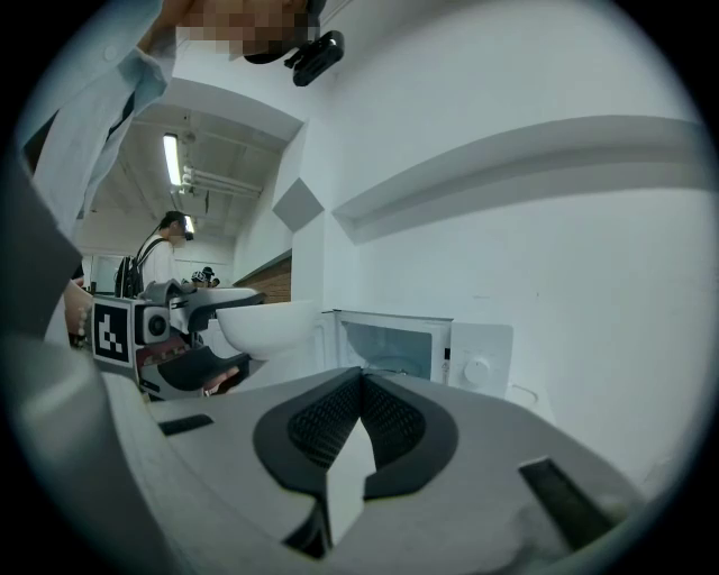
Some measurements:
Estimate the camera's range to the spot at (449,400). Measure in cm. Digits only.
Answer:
6.4
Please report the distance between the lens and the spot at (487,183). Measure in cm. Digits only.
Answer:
44.3
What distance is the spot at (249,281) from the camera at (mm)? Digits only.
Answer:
2767
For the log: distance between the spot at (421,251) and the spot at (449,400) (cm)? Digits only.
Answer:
61.8
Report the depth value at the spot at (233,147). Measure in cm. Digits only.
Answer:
164.6
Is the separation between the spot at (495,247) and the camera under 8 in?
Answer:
no
